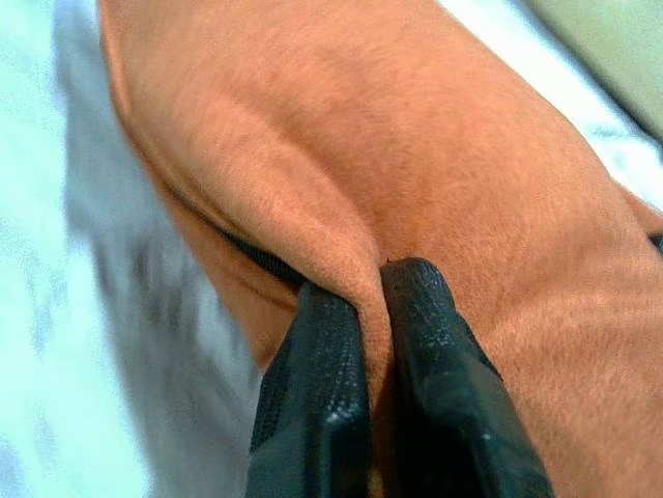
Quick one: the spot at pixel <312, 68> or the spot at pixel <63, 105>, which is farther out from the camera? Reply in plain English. The spot at pixel <63, 105> is the more distant one.
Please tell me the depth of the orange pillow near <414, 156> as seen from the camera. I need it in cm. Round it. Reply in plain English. The orange pillow near <414, 156> sits about 10 cm away.
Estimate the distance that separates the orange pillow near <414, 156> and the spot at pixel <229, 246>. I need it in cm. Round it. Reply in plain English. ~5 cm
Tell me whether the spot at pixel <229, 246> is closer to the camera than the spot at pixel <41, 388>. Yes
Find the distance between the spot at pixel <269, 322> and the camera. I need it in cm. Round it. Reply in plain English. I'd say 10 cm.
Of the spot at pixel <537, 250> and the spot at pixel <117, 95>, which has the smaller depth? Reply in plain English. It looks like the spot at pixel <537, 250> is nearer.
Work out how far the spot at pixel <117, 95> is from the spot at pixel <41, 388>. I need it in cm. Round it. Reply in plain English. Roughly 9 cm in a straight line.
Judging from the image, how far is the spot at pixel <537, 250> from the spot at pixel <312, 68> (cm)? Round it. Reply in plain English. roughly 7 cm
